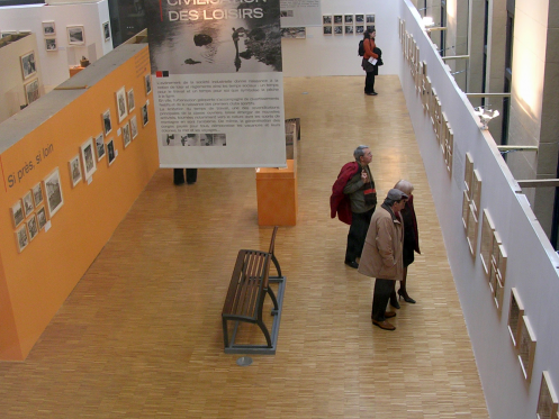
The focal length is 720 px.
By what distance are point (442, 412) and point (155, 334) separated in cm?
339

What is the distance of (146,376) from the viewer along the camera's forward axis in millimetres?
7579

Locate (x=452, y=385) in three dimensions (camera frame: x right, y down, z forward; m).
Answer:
(1.71, 1.75, 7.16)

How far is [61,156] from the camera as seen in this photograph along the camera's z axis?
30.1 ft

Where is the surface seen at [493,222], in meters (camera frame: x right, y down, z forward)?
(1.91, 0.12, 6.52)

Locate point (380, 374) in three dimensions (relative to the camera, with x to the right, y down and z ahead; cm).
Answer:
(104, 170, 742)

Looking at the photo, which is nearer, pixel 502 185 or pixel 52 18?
pixel 502 185

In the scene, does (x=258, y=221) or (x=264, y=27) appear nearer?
(x=264, y=27)

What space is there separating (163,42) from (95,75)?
4852 millimetres

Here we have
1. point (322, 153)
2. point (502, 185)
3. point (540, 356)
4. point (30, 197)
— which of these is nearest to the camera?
point (540, 356)

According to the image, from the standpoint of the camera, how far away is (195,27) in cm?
646

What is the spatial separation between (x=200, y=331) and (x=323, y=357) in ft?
5.02

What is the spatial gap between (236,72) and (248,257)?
10.1 ft

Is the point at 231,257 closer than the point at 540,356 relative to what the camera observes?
No

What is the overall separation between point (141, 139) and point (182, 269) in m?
3.81

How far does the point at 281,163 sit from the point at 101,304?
3.61 metres

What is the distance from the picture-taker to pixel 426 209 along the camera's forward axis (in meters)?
11.3

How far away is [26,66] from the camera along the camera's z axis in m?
15.4

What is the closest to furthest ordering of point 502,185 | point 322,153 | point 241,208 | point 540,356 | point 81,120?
point 540,356, point 502,185, point 81,120, point 241,208, point 322,153

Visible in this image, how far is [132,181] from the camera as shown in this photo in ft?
40.2

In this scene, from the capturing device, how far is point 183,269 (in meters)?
9.88

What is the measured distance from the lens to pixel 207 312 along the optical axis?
346 inches

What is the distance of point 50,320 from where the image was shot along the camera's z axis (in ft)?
28.6
